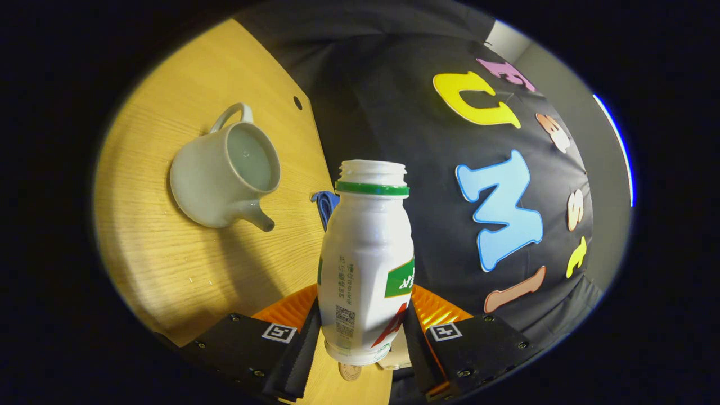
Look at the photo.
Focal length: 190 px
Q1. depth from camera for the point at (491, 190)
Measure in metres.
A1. 0.396 metres

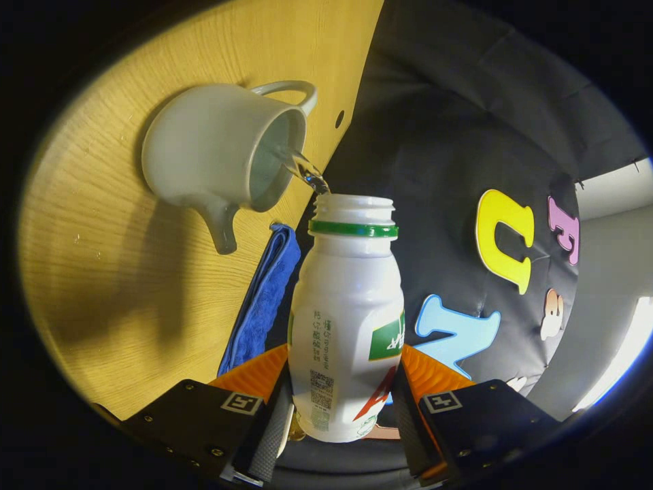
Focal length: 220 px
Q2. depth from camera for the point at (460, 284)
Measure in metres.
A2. 0.438 metres

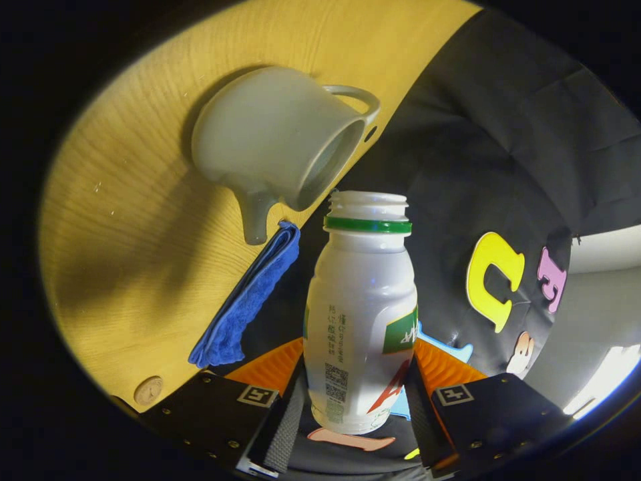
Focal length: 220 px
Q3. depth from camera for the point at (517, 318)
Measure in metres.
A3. 0.445 metres

